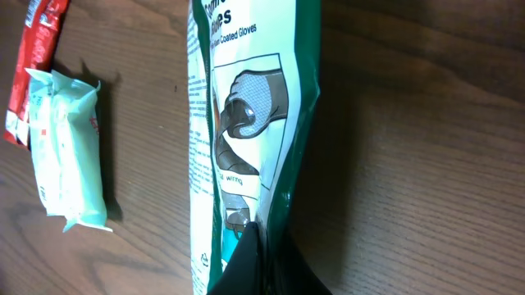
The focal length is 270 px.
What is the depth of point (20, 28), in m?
0.24
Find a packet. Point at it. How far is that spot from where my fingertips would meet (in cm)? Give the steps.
Where the fingertips would meet: pixel (259, 244), depth ≈ 9.5 cm
Packet: pixel (62, 97), depth ≈ 19.2 cm
Ahead = object depth − fingertip depth = 19.2 − 9.5 = 9.7 cm
Right of the fingertips ≈ -14.3 cm
Down from the fingertips ≈ -7.0 cm
Distance = √(ahead² + right² + down²) = √(9.7² + (-14.3)² + (-7.0)²) = 18.6 cm
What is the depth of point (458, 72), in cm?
13.2
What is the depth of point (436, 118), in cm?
13.7
